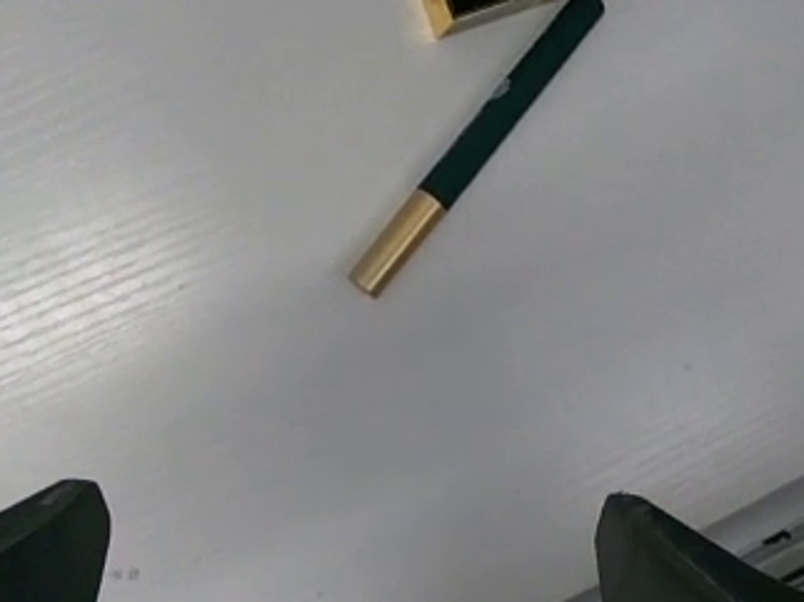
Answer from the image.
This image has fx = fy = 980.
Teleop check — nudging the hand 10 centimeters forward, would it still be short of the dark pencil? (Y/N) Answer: Y
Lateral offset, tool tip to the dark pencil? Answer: 4.9 centimeters to the right.
